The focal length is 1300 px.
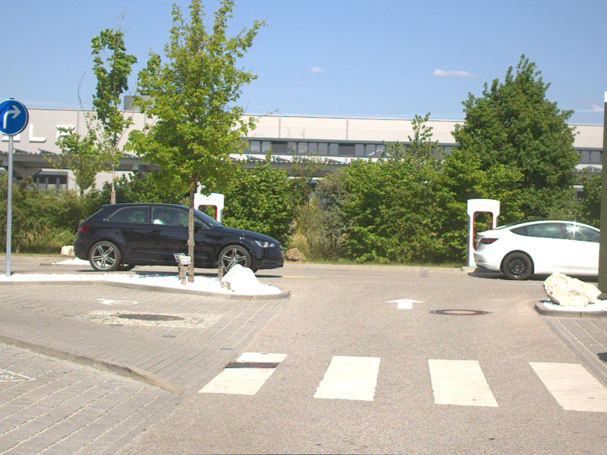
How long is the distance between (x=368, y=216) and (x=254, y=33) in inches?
561

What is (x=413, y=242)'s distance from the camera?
3529cm

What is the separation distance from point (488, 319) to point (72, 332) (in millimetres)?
5613

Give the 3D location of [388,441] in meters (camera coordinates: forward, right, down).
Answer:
(8.69, 0.57, 1.42)

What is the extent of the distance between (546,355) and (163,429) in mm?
5566

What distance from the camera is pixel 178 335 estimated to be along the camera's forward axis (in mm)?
15067

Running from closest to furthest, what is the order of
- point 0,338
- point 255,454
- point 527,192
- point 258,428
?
point 255,454
point 258,428
point 0,338
point 527,192

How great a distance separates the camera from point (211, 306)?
1844 cm

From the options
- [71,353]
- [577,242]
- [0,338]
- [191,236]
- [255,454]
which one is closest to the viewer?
[255,454]

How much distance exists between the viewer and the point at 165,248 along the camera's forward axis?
2566 cm

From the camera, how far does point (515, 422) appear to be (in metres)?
9.52

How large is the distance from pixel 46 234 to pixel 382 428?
101 feet

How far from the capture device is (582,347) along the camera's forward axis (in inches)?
560

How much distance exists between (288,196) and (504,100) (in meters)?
7.27

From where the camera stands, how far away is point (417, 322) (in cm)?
1670

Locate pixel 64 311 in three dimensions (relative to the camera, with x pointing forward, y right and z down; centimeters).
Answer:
(1710, -315, 110)

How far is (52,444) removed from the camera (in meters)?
8.39

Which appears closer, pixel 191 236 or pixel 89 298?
pixel 89 298

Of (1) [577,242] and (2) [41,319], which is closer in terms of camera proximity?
(2) [41,319]

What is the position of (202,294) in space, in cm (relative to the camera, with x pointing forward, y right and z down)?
(2033, -159, 103)

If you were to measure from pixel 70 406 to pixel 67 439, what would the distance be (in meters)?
1.38

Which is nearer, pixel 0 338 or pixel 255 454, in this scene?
pixel 255 454

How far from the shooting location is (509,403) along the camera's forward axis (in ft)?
34.3
